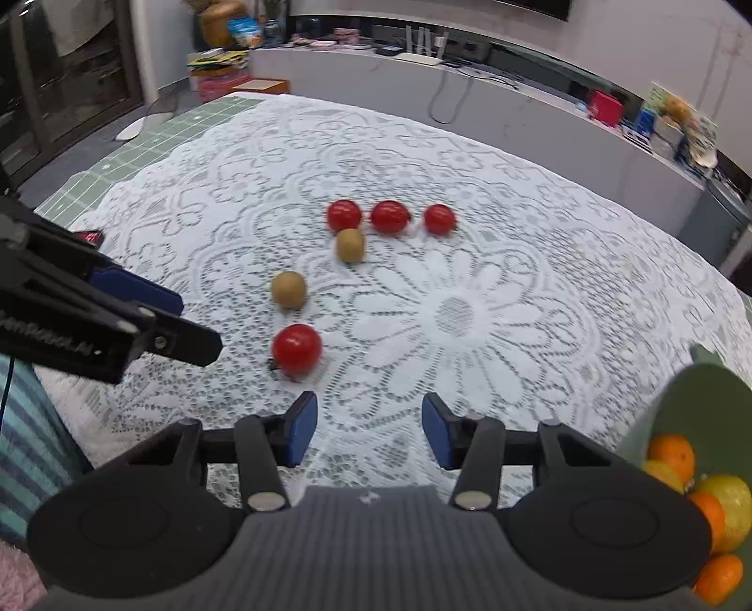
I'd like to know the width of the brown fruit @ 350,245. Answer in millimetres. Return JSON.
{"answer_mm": 23}
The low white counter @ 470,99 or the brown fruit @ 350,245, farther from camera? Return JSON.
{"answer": "low white counter"}
